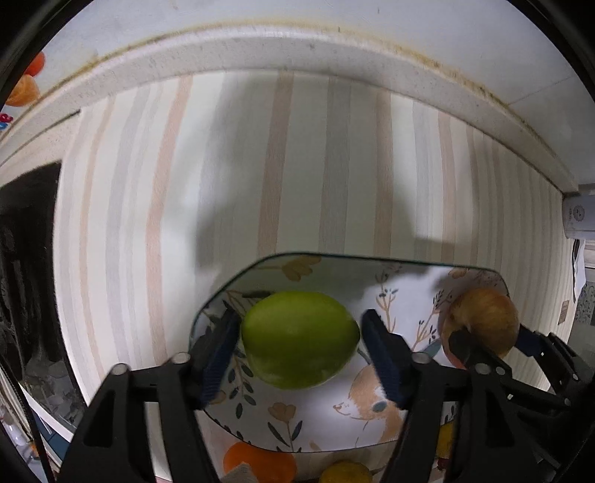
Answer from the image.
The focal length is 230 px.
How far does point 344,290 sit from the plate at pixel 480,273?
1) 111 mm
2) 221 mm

1) 111 mm

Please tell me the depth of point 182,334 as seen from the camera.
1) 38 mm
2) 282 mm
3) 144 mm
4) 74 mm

3) 144 mm

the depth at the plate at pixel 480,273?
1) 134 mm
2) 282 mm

1) 134 mm

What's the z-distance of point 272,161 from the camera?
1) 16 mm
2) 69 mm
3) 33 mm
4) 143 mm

4) 143 mm

